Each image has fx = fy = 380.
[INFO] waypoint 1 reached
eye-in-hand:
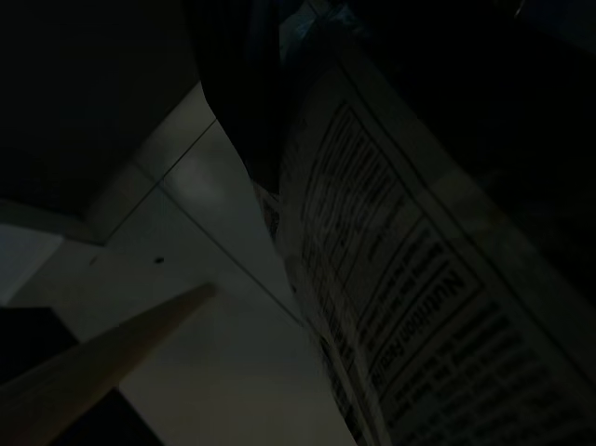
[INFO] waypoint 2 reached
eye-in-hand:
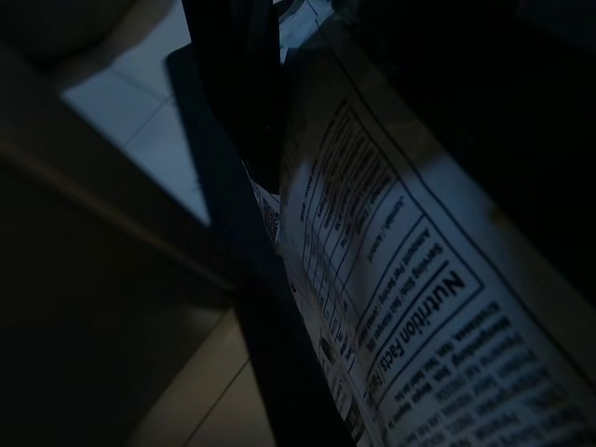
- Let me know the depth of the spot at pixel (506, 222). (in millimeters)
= 63
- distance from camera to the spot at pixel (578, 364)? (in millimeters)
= 55
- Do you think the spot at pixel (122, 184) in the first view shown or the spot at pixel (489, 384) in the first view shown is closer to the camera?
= spot at pixel (489, 384) in the first view shown
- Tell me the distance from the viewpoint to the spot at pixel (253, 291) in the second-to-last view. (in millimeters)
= 784
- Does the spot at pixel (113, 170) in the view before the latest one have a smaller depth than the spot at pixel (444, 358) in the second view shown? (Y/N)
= N.
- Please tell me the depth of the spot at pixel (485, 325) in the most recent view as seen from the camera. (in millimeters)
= 66
